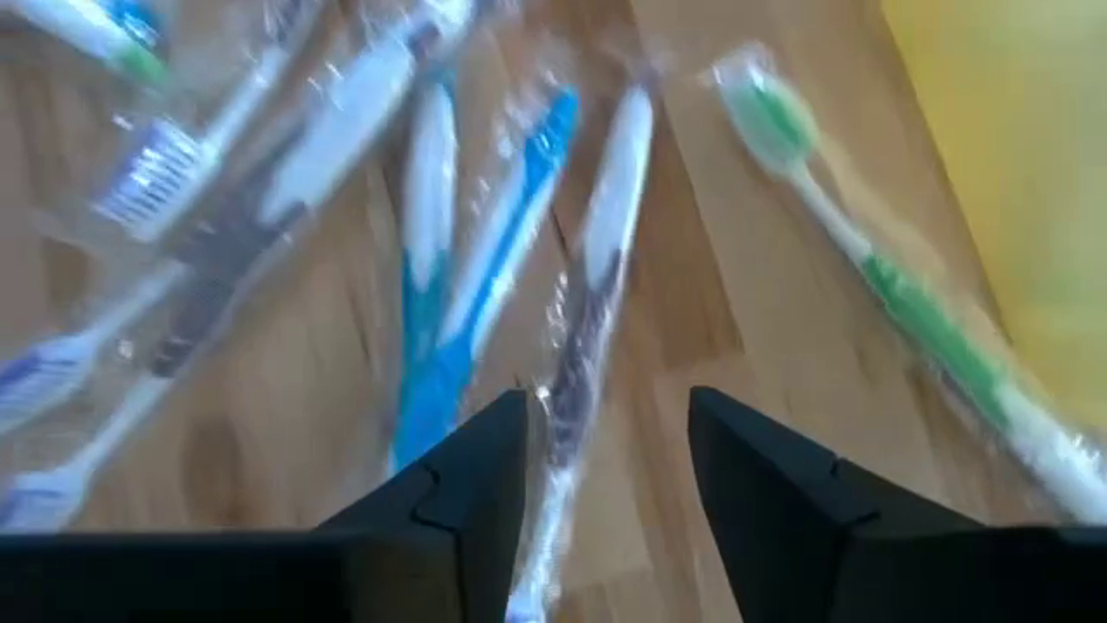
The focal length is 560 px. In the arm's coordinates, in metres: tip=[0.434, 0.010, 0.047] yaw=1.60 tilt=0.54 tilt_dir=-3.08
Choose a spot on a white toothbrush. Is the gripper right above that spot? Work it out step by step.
White toothbrush: pixel (588, 329)
Where the gripper would land: (605, 408)
Offset right in the image ≈ -0.004 m
Offset up in the image ≈ 0.022 m
Image right, in the arm's axes = (cos(yaw), sin(yaw)) = (cos(1.60), sin(1.60)) = (-0.029, 1.000)
Image up, in the arm's axes = (-sin(yaw), cos(yaw)) = (-1.000, -0.029)
Move = offset right * image right + offset up * image up = -0.004 * (-0.029, 1.000) + 0.022 * (-1.000, -0.029) = (-0.022, -0.005) m
Goal = tip + move = (0.434, 0.010) + (-0.022, -0.005) = (0.412, 0.005) m
Distance to move = sqrt((-0.022)^2 + (-0.005)^2) = 0.023 m
Lined up (within 0.02 m)? 0.023 >= 0.02, so no
